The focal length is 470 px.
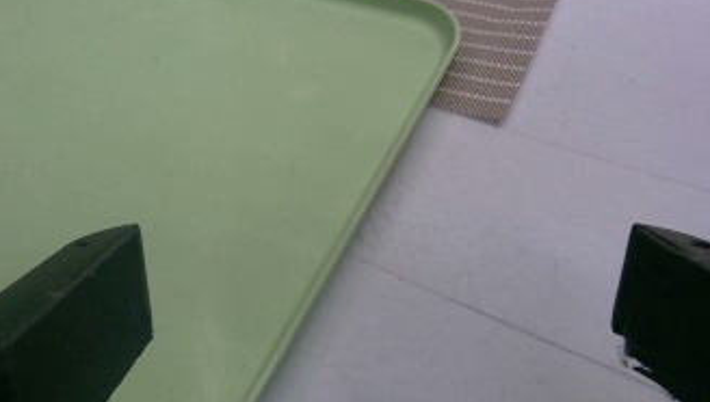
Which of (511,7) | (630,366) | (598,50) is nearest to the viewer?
(630,366)

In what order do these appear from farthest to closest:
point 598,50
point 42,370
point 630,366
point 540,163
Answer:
point 598,50
point 540,163
point 630,366
point 42,370

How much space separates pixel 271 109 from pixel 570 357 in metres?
0.178

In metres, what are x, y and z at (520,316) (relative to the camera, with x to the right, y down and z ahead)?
(0.063, 0.044, 0.181)

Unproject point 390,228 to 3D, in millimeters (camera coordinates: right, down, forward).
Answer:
(15, 12, 205)

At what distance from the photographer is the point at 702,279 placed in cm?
7.5

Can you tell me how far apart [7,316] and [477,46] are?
10.01 inches

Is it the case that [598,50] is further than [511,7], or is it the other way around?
[511,7]

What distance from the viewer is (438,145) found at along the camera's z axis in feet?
0.748

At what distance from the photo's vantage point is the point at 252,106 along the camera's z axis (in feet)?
0.818

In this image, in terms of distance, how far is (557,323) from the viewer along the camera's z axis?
0.179 m

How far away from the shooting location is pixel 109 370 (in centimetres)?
7.5

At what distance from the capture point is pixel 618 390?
0.164 meters

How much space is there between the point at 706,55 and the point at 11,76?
0.394 m

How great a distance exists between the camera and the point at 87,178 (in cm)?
23.3

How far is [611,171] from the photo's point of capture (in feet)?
0.701

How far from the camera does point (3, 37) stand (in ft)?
1.007

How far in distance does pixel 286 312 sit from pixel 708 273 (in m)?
0.143

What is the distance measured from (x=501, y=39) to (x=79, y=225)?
24.0cm

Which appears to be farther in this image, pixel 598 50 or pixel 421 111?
pixel 598 50

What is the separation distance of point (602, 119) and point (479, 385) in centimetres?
14.2

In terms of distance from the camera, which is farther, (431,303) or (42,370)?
(431,303)

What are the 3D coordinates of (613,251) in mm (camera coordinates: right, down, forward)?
(104, 21, 193)
